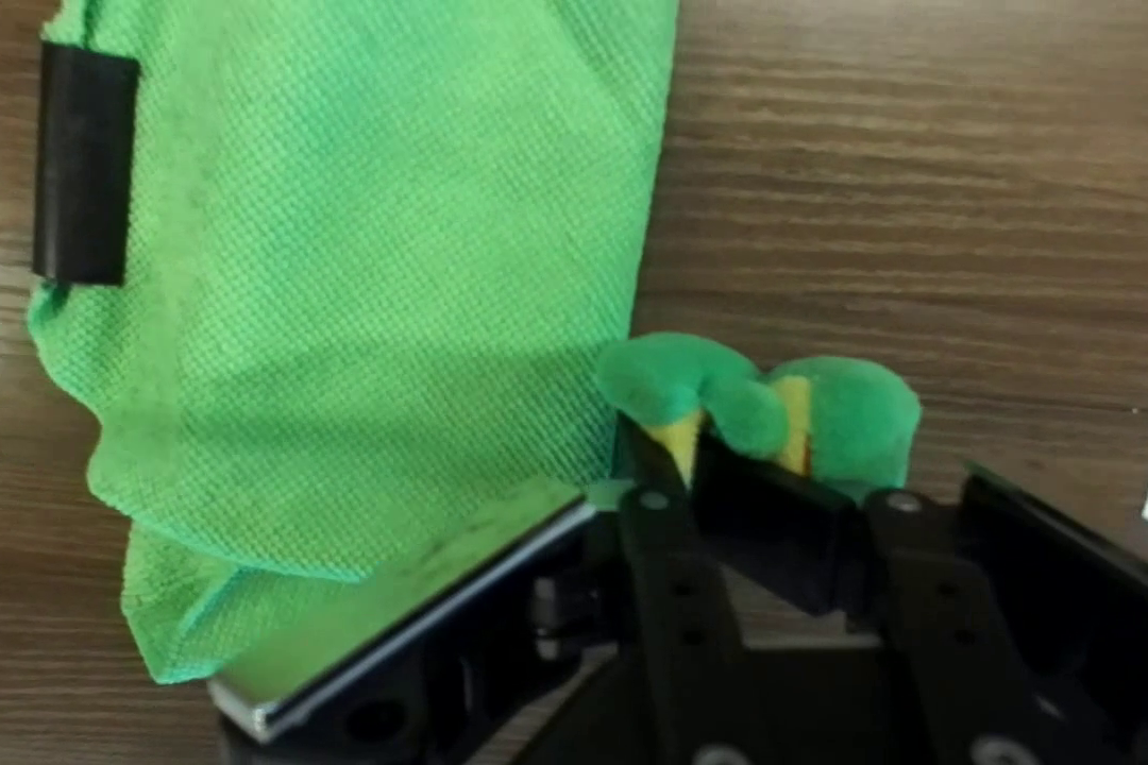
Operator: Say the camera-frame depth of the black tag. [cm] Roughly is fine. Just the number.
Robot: 17
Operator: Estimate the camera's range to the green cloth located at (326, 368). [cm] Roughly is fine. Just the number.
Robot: 17
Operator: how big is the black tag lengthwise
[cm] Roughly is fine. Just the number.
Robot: 5
